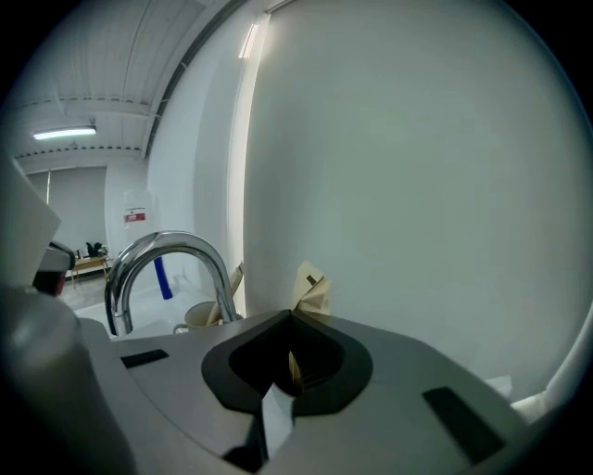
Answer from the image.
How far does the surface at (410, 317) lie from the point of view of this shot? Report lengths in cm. That's 21 centimetres.
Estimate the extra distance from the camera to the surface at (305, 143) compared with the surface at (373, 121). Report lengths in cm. Roughly 8 centimetres farther from the camera.
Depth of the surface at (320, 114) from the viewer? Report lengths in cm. I'd say 26 centimetres.
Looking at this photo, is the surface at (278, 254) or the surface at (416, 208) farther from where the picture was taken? The surface at (278, 254), it's more distant.
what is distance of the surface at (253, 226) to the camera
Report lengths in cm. Close to 41 centimetres.
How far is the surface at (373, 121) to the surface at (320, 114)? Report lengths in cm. Approximately 13 centimetres.
